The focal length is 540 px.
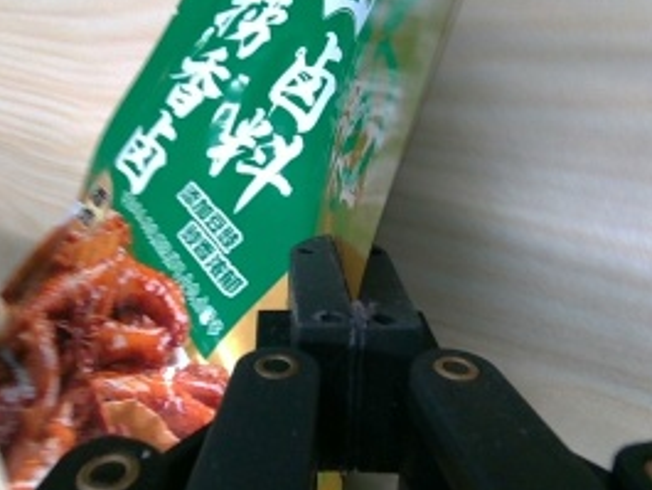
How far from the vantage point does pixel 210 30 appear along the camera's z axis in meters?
0.158

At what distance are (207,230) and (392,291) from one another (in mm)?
75

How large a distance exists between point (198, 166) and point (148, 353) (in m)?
0.056

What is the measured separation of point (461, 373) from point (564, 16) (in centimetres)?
11.6

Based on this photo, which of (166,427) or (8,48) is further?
(8,48)

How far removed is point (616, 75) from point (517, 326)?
67 mm

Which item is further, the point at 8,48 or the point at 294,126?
the point at 8,48

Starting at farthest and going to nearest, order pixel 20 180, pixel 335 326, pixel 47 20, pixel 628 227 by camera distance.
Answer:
pixel 47 20 > pixel 20 180 > pixel 628 227 > pixel 335 326

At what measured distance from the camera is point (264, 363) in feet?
0.246

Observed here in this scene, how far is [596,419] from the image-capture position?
0.399 feet

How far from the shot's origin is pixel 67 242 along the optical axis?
0.173 metres

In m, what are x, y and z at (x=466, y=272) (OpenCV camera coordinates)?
(0.035, 0.007, 0.138)

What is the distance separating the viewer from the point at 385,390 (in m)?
0.081

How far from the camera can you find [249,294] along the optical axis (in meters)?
0.129

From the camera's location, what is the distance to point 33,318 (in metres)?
0.168

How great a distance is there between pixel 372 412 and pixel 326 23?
104 millimetres

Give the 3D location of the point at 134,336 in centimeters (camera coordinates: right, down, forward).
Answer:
(-5.7, 2.7, 15.4)

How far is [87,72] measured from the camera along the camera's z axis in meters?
0.207

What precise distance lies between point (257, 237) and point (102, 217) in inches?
2.59

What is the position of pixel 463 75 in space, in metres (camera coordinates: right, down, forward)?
(0.038, -0.047, 0.151)

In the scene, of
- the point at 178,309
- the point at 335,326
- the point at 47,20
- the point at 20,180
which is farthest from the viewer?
the point at 47,20

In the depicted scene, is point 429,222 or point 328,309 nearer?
point 328,309

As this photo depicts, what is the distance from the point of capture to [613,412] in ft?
0.397
